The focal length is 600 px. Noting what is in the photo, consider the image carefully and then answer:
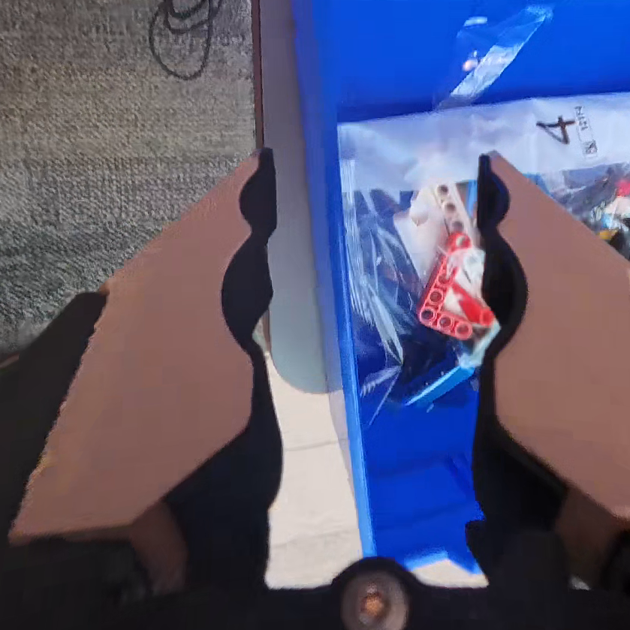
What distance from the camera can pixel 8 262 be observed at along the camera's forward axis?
0.893 meters

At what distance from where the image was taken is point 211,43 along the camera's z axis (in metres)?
0.848

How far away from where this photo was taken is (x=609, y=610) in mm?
54

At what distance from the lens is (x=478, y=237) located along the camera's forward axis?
0.241 meters

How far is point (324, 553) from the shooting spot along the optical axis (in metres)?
1.125

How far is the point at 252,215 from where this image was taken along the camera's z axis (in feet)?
0.370

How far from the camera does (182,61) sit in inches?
33.45

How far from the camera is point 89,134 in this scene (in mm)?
859

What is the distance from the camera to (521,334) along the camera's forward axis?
0.083m
